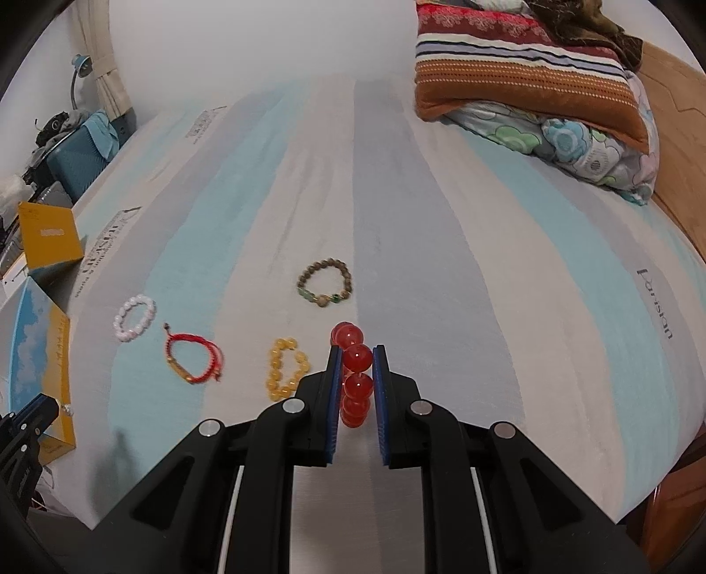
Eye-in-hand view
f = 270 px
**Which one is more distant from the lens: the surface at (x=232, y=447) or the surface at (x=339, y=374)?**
the surface at (x=339, y=374)

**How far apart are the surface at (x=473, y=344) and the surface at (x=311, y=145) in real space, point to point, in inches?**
20.3 in

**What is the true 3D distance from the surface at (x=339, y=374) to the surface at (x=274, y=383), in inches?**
5.9 in

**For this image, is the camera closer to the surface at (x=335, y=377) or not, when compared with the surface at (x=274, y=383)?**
yep

